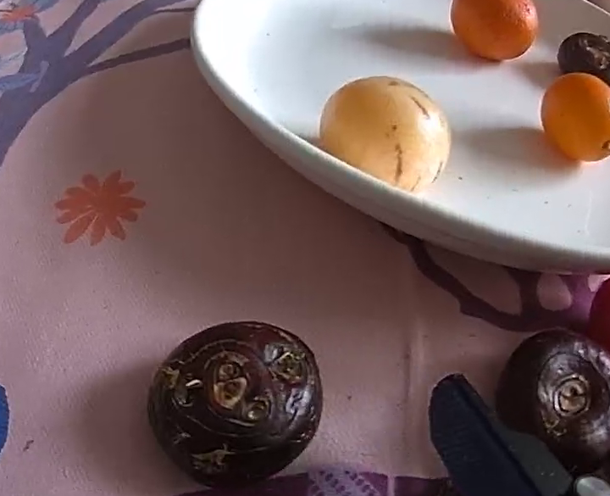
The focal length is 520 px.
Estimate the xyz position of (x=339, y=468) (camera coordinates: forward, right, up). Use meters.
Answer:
(0.123, 0.010, -0.055)

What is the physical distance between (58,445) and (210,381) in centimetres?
4.8

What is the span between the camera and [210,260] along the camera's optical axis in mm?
161

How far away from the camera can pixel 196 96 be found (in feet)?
0.703

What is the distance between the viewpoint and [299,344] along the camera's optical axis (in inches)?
4.86

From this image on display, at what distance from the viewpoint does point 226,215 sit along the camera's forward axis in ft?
0.566

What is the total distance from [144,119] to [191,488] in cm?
14.7

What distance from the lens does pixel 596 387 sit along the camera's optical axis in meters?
0.121

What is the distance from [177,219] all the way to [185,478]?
8.6 cm

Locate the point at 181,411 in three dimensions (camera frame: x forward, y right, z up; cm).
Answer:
(10.9, -2.6, -3.6)

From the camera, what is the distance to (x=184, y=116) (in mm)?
206

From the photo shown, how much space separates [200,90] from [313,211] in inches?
3.32

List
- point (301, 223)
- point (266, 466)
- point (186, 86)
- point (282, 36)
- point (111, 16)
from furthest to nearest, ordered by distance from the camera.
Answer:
1. point (111, 16)
2. point (282, 36)
3. point (186, 86)
4. point (301, 223)
5. point (266, 466)

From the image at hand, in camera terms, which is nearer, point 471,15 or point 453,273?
point 453,273

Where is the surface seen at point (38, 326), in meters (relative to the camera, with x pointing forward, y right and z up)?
(0.139, -0.078, -0.024)

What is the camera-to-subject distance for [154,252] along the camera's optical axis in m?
0.161

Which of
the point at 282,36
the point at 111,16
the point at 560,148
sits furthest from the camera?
the point at 111,16

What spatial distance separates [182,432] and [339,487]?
42 millimetres

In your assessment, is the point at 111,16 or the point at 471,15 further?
the point at 111,16

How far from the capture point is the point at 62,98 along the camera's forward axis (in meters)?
0.212

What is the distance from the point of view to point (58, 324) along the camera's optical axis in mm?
140

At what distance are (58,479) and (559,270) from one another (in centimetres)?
14.7
